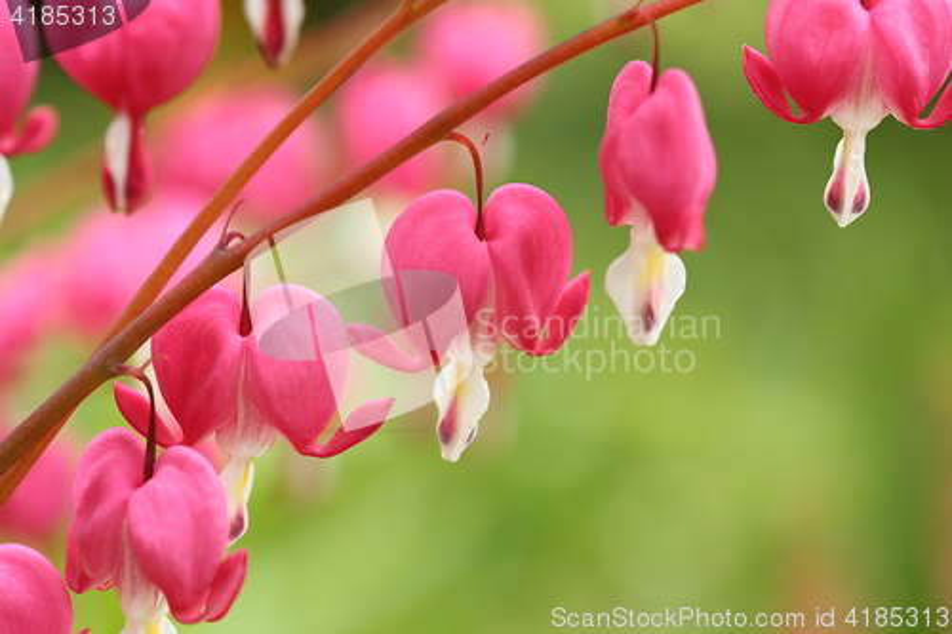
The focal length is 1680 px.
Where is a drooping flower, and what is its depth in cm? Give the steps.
Position in the image: (654, 191)
Edges: (648, 343), (652, 69)
Span in the image = √((652 - 648)² + (343 - 69)²) = 274 px
Actual span ≈ 2.5 cm
Depth = focal length · actual span / span in the image = 1680 · 2.5 / 274 = 15.3 cm
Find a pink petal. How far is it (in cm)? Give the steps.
Position in the image: (671, 160)
Edges: (665, 73), (676, 250)
Span in the image = √((676 - 665)² + (250 - 73)²) = 177 px
Actual span ≈ 1.6 cm
Depth = focal length · actual span / span in the image = 1680 · 1.6 / 177 = 15.2 cm
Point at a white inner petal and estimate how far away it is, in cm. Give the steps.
Position in the image: (461, 395)
Edges: (452, 461), (467, 334)
Span in the image = √((467 - 452)² + (461 - 334)²) = 128 px
Actual span ≈ 1.3 cm
Depth = focal length · actual span / span in the image = 1680 · 1.3 / 128 = 17.1 cm
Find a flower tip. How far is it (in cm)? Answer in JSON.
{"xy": [848, 181], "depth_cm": 17.1}
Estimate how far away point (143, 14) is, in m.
0.180
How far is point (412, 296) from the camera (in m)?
0.162
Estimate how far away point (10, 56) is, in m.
0.175
